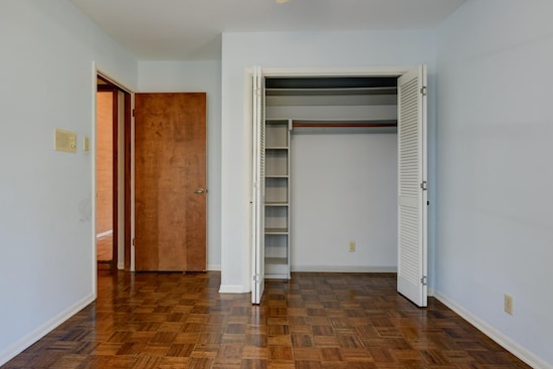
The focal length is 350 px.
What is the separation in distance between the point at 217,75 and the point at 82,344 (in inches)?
121

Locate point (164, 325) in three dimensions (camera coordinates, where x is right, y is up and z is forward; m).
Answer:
(-0.83, -1.04, 2.59)

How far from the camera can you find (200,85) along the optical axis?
4211 mm

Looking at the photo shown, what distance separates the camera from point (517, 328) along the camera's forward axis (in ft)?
7.43

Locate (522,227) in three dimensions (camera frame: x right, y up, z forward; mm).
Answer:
(1479, -259, 2222)

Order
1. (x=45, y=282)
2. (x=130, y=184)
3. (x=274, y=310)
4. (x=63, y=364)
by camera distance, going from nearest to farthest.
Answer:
(x=63, y=364), (x=45, y=282), (x=274, y=310), (x=130, y=184)

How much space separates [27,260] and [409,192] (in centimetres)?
299

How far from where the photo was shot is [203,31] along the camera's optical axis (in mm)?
3310

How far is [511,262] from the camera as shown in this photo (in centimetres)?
232

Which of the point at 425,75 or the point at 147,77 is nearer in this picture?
the point at 425,75

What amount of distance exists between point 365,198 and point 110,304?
2.82 metres

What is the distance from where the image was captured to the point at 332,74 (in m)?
3.37

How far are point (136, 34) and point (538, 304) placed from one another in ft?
12.4

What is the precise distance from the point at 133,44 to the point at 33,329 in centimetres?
277

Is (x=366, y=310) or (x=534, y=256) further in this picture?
(x=366, y=310)

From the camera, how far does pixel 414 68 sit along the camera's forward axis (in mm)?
3112

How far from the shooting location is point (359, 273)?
4047 mm

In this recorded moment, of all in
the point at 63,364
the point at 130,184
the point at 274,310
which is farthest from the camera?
the point at 130,184

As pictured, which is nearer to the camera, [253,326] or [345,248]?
[253,326]

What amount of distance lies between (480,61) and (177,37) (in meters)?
2.64

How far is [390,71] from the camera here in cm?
331

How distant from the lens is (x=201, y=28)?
3240 millimetres

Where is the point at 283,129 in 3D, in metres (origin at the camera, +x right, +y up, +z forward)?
(0.07, 0.63, 4.02)
